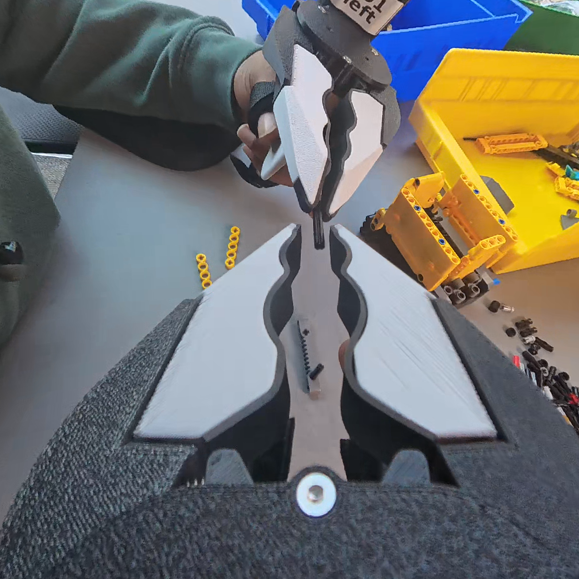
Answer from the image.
I'd like the distance from the camera to the spot at 360,197. Reply in plain English.
Answer: Relative to the camera, the spot at 360,197 sits at a depth of 34.9 cm.
How far from the camera would you say the spot at 295,322 is? Reply in plain English.
Answer: The camera sees the spot at 295,322 at a depth of 27.9 cm.
Less than 17 cm from the camera: is that where the spot at 332,425 is? Reply YES or NO.
Answer: NO.
Between the spot at 297,338 and the spot at 304,54, which is at greater depth? Reply in plain English.
Answer: Given the spot at 297,338 and the spot at 304,54, the farther one from the lens is the spot at 297,338.
Between the spot at 304,54 and the spot at 421,324, what's the distance? Reply in plain English.
Answer: The spot at 421,324 lies at a distance from the spot at 304,54 of about 17.2 cm.
Does the spot at 421,324 appear closer to the camera than the spot at 452,219 in this picture? Reply YES or NO.
Answer: YES.
